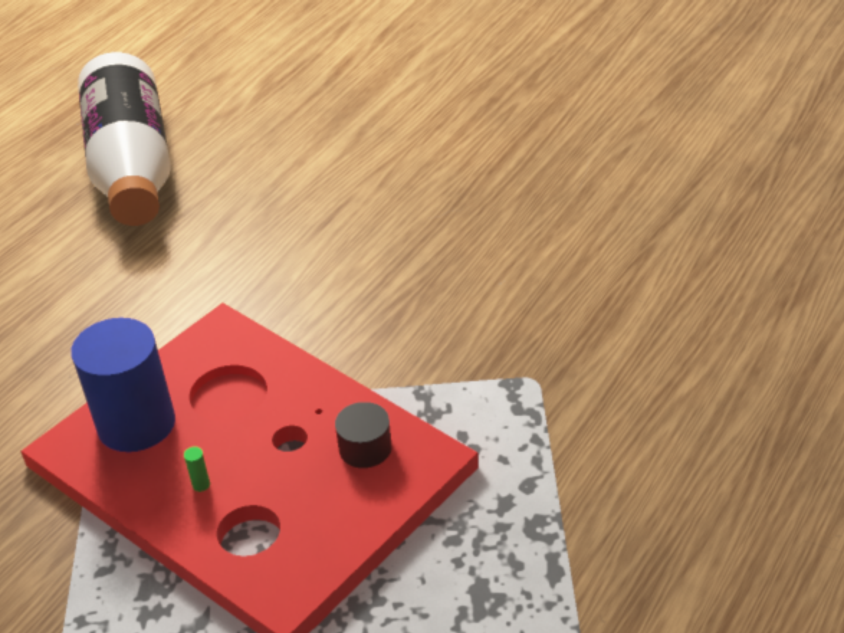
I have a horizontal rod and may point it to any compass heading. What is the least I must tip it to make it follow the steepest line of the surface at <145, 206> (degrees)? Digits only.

90

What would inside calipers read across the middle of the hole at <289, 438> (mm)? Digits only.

19

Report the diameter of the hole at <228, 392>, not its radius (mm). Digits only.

43

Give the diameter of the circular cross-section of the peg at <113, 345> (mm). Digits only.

42

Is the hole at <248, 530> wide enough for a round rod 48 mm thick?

Nope

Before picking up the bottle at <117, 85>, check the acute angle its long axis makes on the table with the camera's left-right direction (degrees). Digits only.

77

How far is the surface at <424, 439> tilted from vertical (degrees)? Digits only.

90

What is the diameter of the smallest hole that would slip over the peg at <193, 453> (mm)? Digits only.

9

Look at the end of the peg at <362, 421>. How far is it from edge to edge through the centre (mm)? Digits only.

29

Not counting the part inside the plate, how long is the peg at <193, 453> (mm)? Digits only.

25

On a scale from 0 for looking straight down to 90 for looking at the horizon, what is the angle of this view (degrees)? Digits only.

47

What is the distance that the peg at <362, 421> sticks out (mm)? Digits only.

21

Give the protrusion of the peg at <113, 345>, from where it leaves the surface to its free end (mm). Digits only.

59

